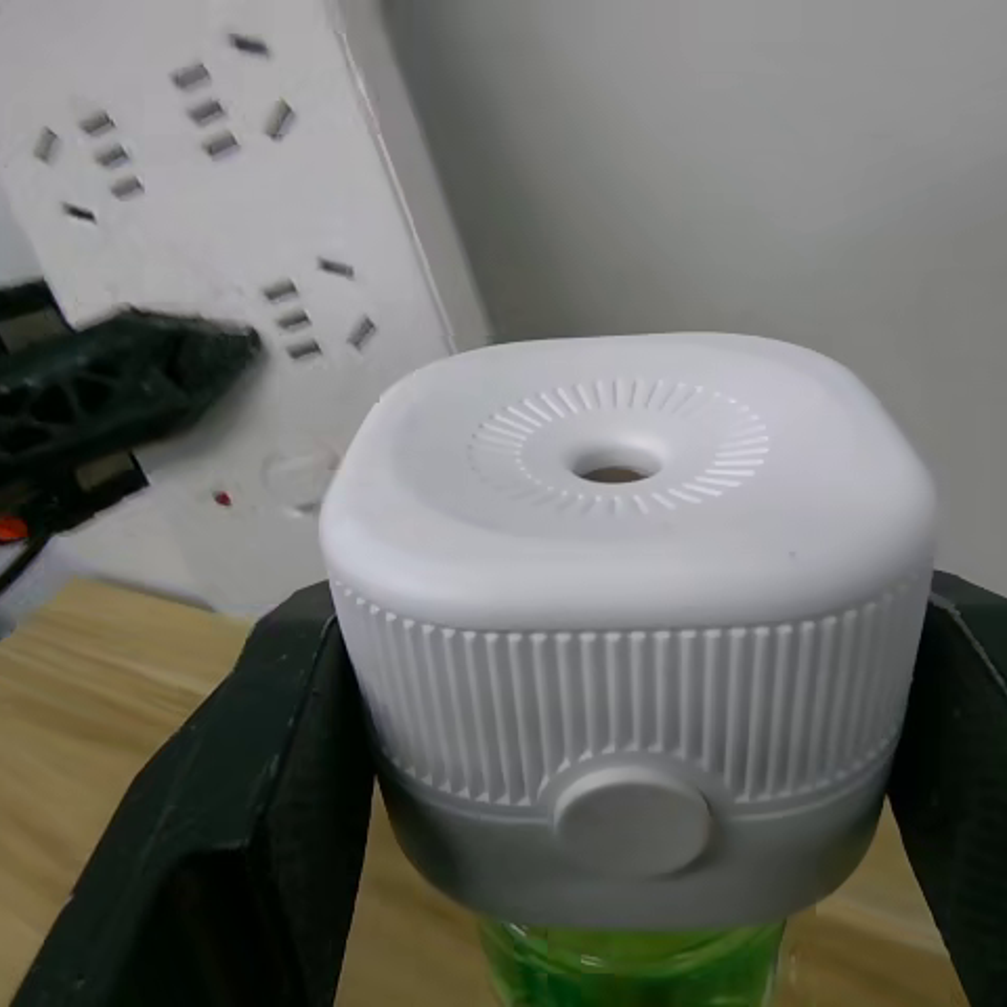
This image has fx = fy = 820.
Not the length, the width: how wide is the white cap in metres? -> Somewhere near 0.049 meters.
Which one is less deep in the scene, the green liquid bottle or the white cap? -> The white cap sits closer.
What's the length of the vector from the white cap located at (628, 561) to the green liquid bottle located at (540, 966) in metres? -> I'd say 0.049 meters.
